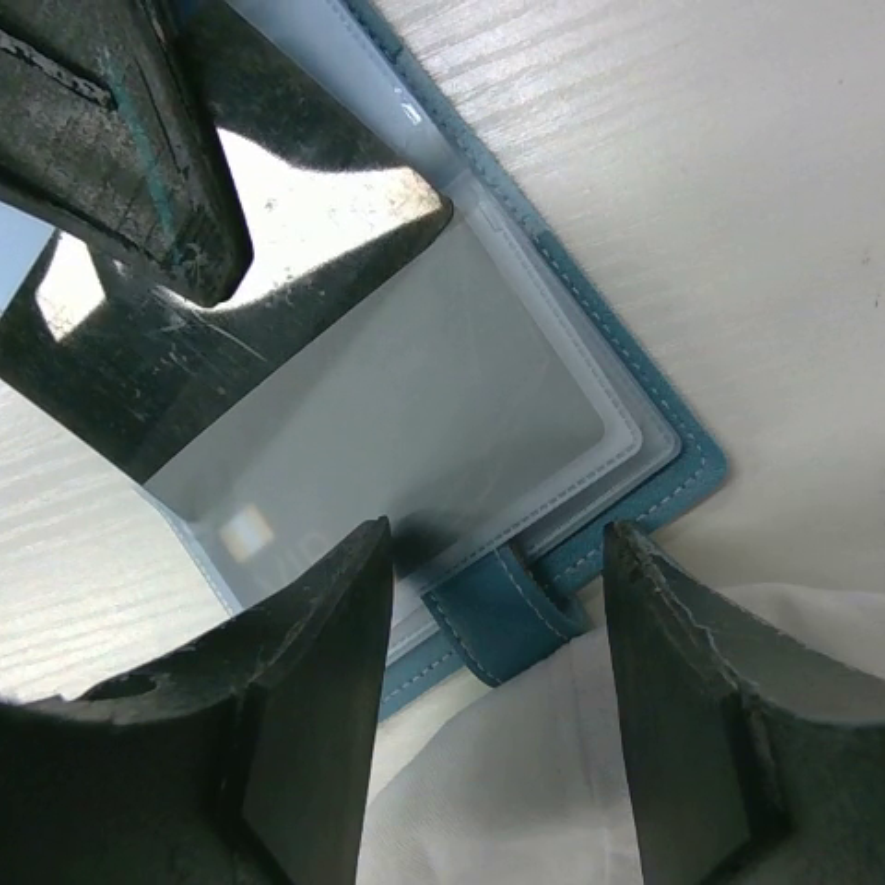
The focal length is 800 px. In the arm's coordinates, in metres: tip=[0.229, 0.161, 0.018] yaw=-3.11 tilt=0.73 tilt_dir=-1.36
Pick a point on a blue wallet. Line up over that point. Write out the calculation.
Blue wallet: at (506, 609)
Where the gripper would land: (496, 534)
Error right in the image ≈ 0.002 m
Error up in the image ≈ -0.015 m
Image right, in the arm's axes = (cos(yaw), sin(yaw)) = (cos(-3.11), sin(-3.11)) = (-1.000, -0.032)
Image up, in the arm's axes = (-sin(yaw), cos(yaw)) = (0.032, -1.000)
Move = error right · image right + error up · image up = 0.002 · (-1.000, -0.032) + (-0.015) · (0.032, -1.000) = (-0.002, 0.015) m
Target = tip + move = (0.229, 0.161) + (-0.002, 0.015) = (0.227, 0.176) m
Length of the move = √((-0.002)² + 0.015²) = 0.015 m
Already lined up (within 0.02 m)? 0.015 < 0.02, so yes
